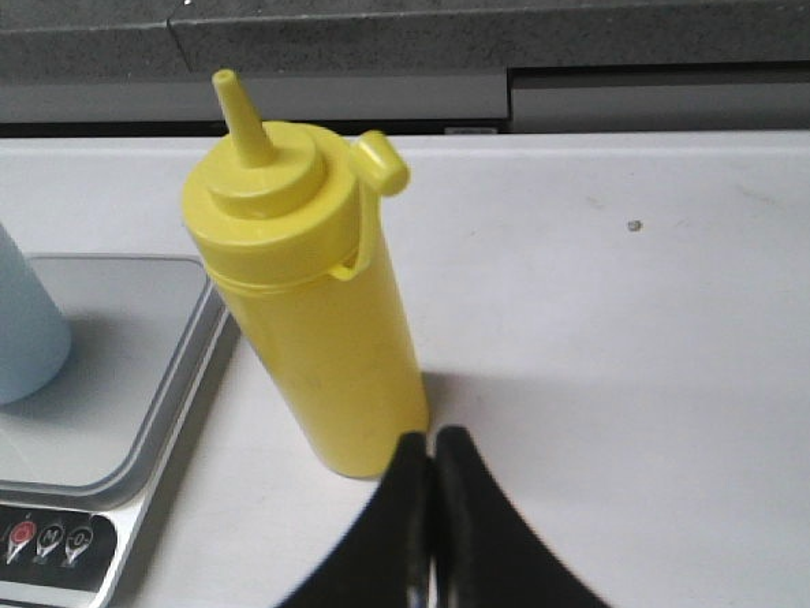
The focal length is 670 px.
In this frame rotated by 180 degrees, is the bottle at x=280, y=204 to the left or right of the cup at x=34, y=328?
left
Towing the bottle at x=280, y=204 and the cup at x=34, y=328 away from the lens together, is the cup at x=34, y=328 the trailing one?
no
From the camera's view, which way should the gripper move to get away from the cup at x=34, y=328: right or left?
right
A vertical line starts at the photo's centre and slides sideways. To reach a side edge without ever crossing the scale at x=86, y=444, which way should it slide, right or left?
right
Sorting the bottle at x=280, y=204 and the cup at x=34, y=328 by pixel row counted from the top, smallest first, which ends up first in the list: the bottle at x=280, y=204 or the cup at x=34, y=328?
the bottle
